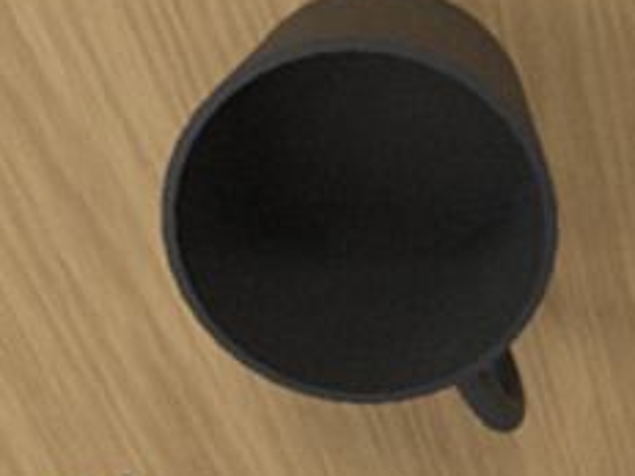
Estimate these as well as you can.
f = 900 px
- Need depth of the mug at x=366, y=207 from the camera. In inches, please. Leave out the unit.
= 11.3
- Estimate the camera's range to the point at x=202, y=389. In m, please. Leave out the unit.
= 0.327
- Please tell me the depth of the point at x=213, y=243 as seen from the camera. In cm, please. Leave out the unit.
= 24.0
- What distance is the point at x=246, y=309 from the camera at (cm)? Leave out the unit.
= 23.9
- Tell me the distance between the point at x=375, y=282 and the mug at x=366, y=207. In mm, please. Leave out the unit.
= 24
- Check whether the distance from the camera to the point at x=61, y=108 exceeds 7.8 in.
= Yep
